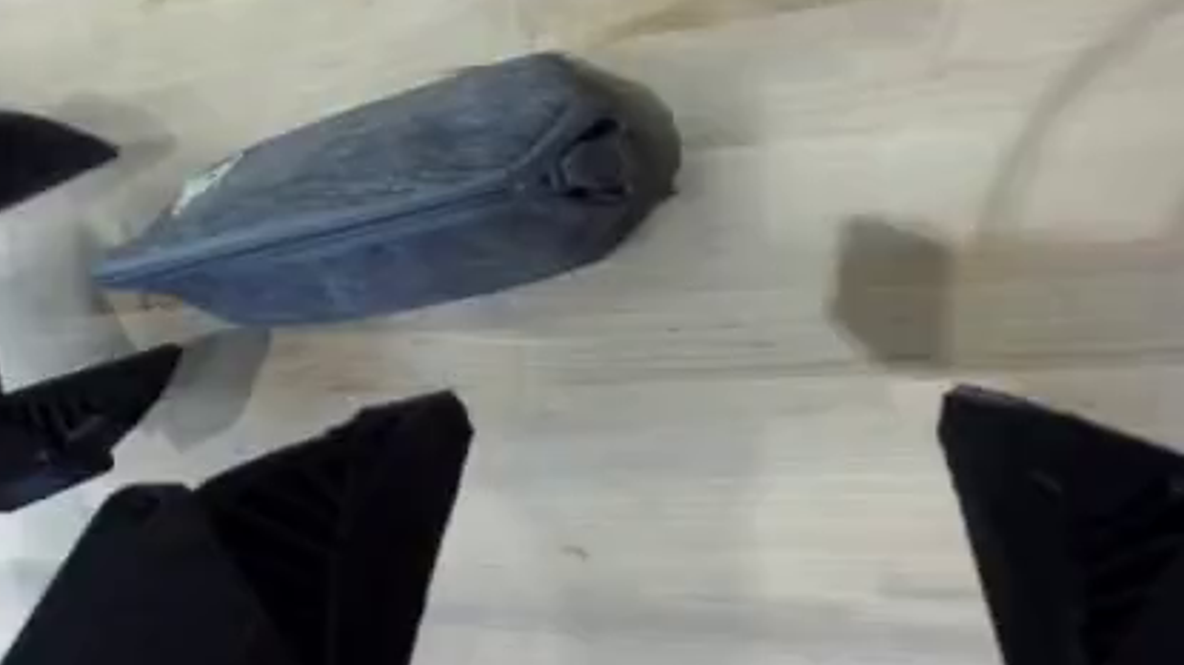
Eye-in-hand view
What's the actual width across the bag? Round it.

It measures about 8 cm.

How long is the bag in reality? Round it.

close to 24 cm

